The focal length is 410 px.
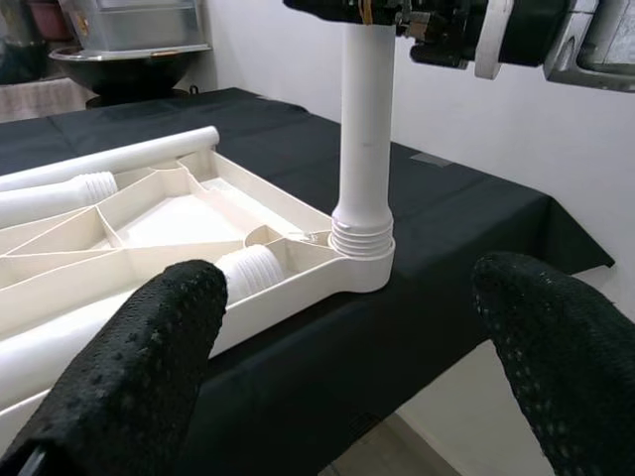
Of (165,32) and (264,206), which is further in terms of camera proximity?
(165,32)

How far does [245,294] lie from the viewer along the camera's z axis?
270mm

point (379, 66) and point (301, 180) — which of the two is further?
point (301, 180)

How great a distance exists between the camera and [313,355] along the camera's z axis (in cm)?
28.1

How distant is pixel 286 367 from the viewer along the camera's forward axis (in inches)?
10.62

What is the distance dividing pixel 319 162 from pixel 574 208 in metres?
0.321

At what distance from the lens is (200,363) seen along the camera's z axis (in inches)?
3.37

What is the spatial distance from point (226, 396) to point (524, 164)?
446 millimetres

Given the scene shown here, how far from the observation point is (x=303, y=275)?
0.936 feet

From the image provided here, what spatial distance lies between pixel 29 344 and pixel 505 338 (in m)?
0.233

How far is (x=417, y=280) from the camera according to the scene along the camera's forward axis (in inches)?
13.55

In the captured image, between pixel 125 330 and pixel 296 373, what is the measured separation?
0.721 feet

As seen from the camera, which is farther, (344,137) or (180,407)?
(344,137)

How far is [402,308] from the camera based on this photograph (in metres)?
0.331

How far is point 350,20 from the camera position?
0.752 ft

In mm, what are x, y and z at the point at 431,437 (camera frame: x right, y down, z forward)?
(222, 407, 839)

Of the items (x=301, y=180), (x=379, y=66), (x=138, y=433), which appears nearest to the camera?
(x=138, y=433)

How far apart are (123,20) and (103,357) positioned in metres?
1.075

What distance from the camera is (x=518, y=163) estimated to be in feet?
1.684

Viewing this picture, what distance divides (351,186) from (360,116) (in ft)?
0.160

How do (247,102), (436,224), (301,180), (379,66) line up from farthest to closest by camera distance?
(247,102) → (301,180) → (436,224) → (379,66)

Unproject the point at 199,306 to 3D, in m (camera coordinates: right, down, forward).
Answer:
(-0.025, 0.014, 0.084)

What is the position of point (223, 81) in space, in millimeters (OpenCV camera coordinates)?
(-254, -405, 1047)
